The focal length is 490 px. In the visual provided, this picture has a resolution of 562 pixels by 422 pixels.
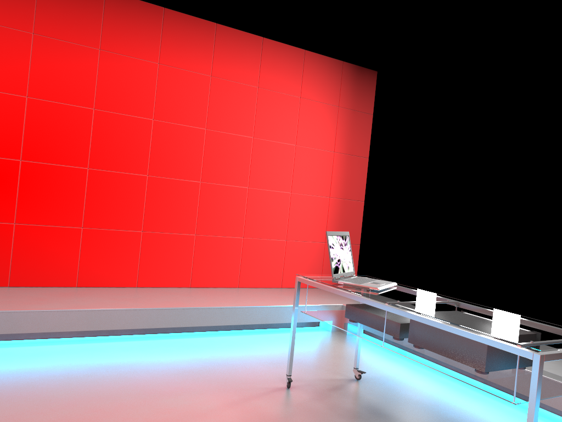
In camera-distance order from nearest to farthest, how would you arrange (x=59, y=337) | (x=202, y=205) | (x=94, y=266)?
(x=59, y=337)
(x=94, y=266)
(x=202, y=205)

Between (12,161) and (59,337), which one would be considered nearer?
(59,337)

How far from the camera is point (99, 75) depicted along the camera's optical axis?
13.4 feet

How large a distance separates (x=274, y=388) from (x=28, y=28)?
327cm

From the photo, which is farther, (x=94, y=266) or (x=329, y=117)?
(x=329, y=117)

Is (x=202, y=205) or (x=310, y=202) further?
(x=310, y=202)

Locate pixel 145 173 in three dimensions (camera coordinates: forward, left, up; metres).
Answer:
(4.32, 1.20, 0.33)

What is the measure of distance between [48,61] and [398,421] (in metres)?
3.63

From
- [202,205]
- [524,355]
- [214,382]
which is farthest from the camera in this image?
[202,205]

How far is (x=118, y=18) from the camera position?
4134 millimetres

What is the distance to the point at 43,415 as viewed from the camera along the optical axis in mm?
2285

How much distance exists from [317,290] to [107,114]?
2.71 meters

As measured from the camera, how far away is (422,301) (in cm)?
239

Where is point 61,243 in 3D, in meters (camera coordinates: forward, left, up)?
(4.00, 1.81, -0.26)

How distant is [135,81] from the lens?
4.23 meters

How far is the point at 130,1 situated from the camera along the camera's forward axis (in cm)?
418

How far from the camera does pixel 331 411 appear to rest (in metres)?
2.66

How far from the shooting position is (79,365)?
298cm

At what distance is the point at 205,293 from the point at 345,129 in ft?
7.79

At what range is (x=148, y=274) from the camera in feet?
14.4

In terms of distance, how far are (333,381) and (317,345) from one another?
81cm

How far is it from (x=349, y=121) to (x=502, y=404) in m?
3.31

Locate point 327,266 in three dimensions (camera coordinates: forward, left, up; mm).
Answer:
(5375, -512, -615)
